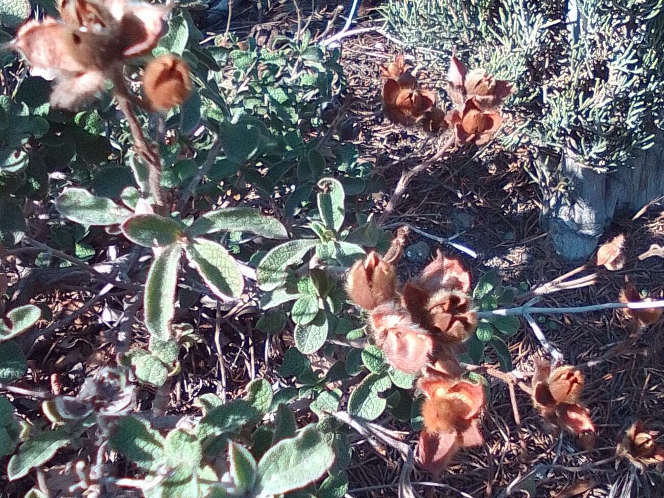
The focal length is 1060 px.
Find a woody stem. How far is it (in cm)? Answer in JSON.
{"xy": [139, 139], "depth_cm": 19.0}
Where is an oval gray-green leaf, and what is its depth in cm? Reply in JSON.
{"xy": [162, 291], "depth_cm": 20.1}
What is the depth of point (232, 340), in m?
0.301
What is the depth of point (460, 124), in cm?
24.2
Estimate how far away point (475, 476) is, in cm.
29.5
